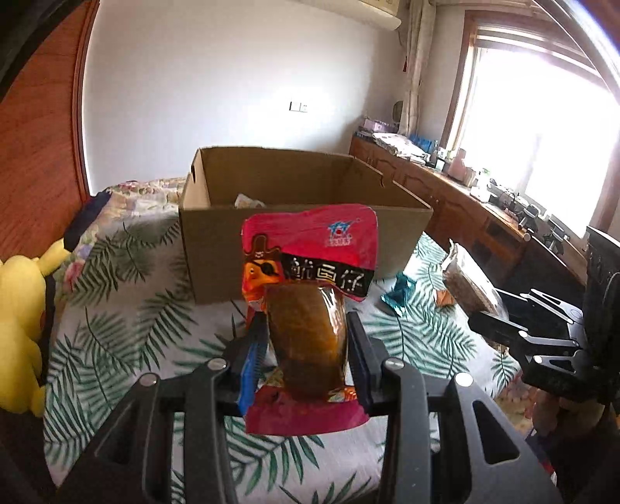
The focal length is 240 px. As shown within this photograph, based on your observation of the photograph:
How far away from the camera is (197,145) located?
1703 millimetres

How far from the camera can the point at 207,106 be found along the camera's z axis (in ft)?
4.987

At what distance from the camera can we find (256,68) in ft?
4.756

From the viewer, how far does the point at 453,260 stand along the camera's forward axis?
156mm

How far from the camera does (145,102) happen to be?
1260 millimetres

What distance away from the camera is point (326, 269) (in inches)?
4.51

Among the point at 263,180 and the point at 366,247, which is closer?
the point at 366,247

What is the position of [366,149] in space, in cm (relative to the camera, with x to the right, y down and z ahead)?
(53.5, -98.3, 197.6)

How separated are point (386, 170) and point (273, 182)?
1627mm

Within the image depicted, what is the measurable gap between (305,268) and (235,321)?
0.542 ft

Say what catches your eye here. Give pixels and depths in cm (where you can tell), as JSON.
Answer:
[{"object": "wooden cabinet", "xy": [465, 209], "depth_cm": 116.9}, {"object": "sesame packet", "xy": [469, 287], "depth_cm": 14.7}, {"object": "red squid snack packet", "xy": [310, 271], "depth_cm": 11.7}, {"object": "yellow plush toy", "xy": [19, 333]}, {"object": "open cardboard box", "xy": [217, 248], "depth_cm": 21.3}, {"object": "pale packet", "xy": [248, 201]}]

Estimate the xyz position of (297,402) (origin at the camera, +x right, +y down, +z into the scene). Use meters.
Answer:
(-0.005, 0.065, 0.092)

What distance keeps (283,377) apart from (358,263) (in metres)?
0.063

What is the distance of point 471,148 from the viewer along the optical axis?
1.474 m

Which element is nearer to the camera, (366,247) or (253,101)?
(366,247)

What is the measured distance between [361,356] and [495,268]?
1381 mm

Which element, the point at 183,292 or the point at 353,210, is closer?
the point at 353,210

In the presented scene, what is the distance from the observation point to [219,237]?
20.6cm
